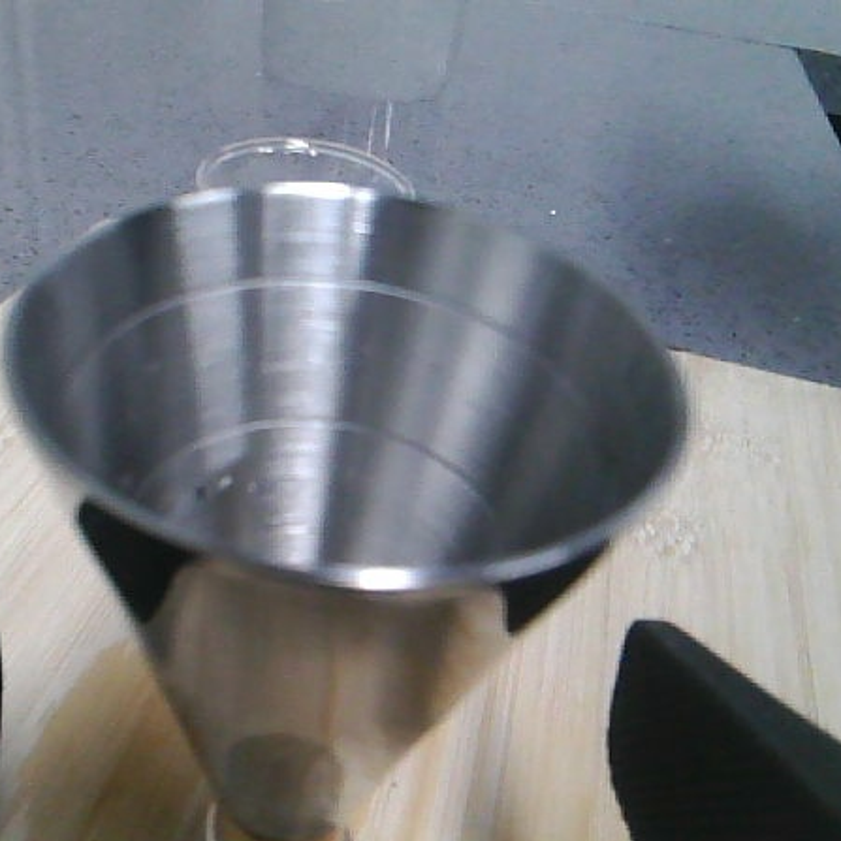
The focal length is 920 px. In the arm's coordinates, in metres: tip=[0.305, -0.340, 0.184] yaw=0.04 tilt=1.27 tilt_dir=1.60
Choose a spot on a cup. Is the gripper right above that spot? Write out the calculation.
Cup: pixel (335, 414)
Where the gripper would land: (312, 677)
Offset right in the image ≈ 0.000 m
Offset up in the image ≈ 0.007 m
Image right, in the arm's axes = (cos(yaw), sin(yaw)) = (cos(0.04), sin(0.04)) = (0.999, 0.040)
Image up, in the arm's axes = (-sin(yaw), cos(yaw)) = (-0.040, 0.999)
Move = offset right × image right + offset up × image up = 0.000 × (0.999, 0.040) + 0.007 × (-0.040, 0.999) = (0.000, 0.007) m
Target = tip + move = (0.305, -0.340) + (0.000, 0.007) = (0.305, -0.333) m
Length of the move = √(0.000² + 0.007²) = 0.007 m
Lined up (within 0.02 m)? 0.007 < 0.02, so yes
